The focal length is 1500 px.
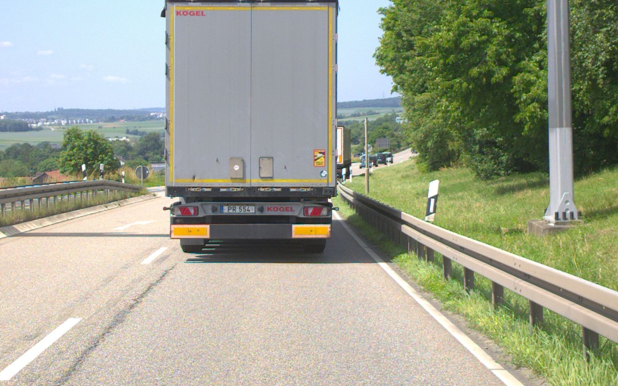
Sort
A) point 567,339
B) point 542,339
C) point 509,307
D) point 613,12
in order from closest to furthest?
point 567,339
point 542,339
point 509,307
point 613,12

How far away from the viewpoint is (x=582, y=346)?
10.6m

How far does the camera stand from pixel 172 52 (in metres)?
21.4

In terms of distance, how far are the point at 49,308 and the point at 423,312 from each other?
3.89 m

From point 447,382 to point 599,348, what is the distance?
124 cm

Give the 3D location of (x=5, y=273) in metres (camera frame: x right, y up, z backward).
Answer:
(-4.16, -1.10, -20.46)

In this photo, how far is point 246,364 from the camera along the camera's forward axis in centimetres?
1139

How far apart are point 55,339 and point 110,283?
18.9ft

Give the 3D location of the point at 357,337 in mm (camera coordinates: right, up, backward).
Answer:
(424, -1267, -13245)

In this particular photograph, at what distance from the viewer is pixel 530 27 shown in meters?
45.3

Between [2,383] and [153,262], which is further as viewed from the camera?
[153,262]

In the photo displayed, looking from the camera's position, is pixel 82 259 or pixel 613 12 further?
pixel 613 12

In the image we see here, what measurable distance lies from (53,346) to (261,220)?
12.0 m

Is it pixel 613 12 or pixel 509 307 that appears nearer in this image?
pixel 509 307

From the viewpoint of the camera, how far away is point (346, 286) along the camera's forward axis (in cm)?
1853

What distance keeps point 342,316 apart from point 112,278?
5503 mm

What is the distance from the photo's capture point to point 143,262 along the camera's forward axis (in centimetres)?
2246

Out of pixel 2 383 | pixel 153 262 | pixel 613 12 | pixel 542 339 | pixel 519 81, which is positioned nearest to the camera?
pixel 2 383

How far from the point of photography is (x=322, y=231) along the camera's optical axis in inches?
852

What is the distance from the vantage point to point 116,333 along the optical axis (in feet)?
44.3

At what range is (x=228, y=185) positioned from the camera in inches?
847

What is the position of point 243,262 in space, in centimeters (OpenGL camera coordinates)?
(-100, -104, -2264)

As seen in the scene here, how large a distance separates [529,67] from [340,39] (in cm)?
2233
